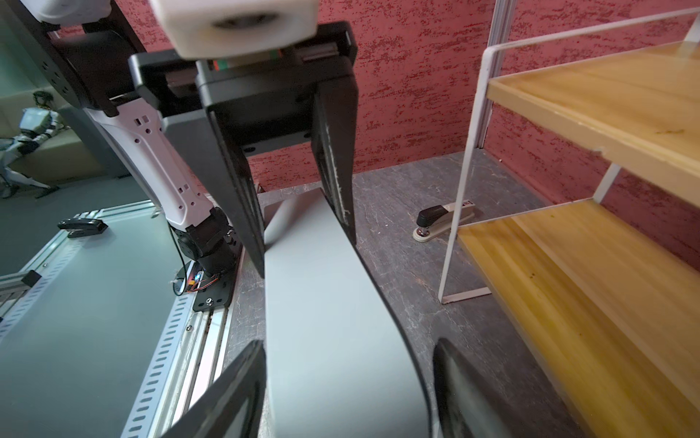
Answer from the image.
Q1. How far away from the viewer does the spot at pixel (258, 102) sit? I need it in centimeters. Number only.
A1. 11.7

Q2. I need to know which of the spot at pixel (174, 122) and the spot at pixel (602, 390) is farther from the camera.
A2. spot at pixel (602, 390)

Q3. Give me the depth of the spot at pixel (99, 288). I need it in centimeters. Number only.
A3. 55.0

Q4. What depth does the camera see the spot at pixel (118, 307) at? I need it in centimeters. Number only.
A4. 50.6

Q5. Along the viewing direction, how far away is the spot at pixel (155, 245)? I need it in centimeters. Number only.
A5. 63.0

